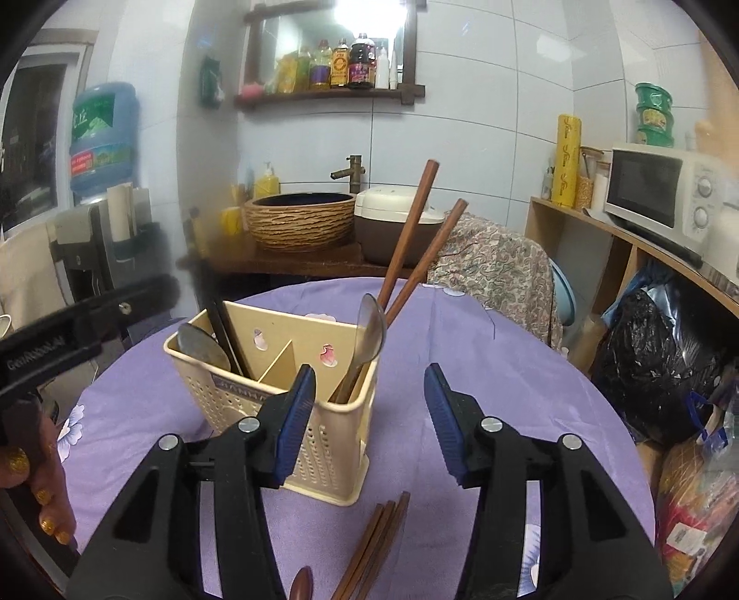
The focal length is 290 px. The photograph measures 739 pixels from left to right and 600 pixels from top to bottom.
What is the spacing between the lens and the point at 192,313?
0.927 meters

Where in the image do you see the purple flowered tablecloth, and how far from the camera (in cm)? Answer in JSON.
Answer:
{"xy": [498, 368], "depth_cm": 36.3}

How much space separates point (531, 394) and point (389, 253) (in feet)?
1.558

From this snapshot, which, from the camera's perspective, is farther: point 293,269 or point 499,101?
point 499,101

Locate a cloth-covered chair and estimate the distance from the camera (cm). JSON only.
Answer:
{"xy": [498, 268], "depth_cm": 69.3}

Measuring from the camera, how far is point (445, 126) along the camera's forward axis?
36.65 inches

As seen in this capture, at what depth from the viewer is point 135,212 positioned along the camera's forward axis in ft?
2.152

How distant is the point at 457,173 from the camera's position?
3.327 feet

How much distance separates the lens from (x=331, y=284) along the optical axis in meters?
0.531

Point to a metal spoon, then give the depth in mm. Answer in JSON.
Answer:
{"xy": [202, 347], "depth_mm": 157}

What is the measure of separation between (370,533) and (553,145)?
53.64 inches

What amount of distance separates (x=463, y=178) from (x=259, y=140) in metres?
0.860

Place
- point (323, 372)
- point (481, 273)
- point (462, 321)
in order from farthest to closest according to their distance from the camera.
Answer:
point (481, 273)
point (462, 321)
point (323, 372)

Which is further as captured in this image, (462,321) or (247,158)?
(247,158)

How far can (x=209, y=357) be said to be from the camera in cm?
15.8

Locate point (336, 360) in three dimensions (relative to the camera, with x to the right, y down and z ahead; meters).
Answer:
(-0.024, 0.044, 0.201)

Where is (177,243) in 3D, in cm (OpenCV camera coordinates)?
(-66.4, -19.2, 80.5)

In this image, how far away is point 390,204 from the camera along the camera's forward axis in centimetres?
63.3

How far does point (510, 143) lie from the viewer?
926 mm

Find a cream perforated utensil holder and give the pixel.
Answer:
[258,368]

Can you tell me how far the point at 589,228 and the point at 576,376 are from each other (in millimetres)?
829
